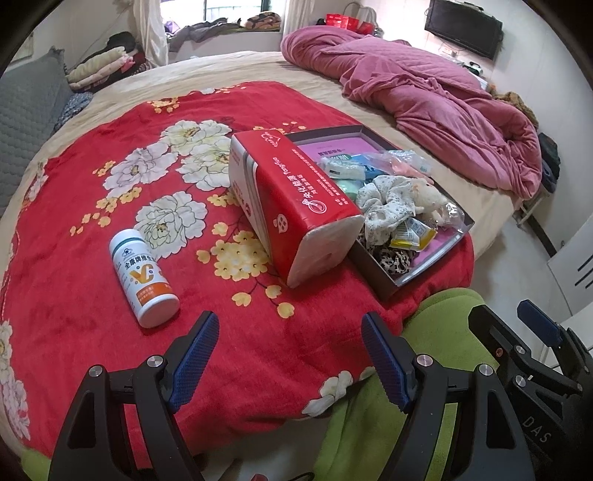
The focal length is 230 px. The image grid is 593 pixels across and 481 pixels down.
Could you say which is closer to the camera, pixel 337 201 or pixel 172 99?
pixel 337 201

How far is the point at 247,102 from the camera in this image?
0.506 metres

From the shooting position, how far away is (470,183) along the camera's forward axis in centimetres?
43.1

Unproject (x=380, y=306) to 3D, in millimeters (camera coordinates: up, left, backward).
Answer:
(-57, -95, -229)

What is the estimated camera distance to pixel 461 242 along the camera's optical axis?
0.992 ft

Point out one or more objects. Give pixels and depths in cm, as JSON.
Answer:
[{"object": "tissue pack", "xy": [293, 207], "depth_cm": 18.8}]

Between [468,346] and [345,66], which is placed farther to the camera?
[345,66]

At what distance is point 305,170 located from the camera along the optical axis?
22.3 centimetres

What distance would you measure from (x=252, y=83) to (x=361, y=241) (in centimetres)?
67.6

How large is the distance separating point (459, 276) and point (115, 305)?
0.463m

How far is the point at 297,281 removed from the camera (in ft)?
0.754

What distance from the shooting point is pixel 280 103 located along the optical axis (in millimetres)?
518

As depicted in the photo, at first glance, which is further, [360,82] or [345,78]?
[345,78]

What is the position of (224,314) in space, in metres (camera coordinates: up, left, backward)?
(-0.059, 0.065, -0.208)

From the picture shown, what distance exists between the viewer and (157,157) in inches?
13.98

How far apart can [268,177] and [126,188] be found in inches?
11.23

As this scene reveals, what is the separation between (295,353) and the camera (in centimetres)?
19.6

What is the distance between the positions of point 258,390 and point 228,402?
0.029 metres
